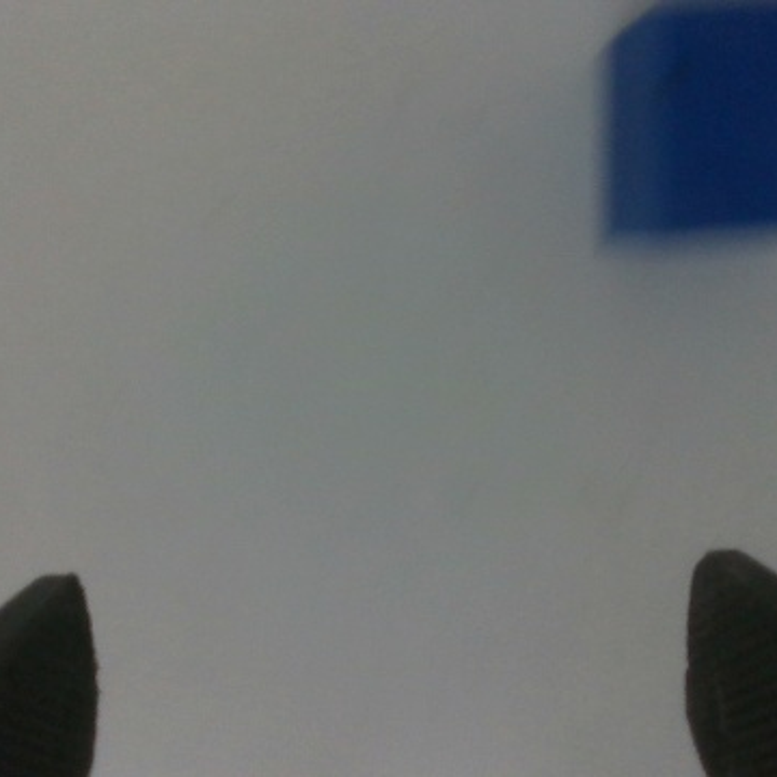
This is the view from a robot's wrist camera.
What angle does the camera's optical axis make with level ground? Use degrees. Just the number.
82
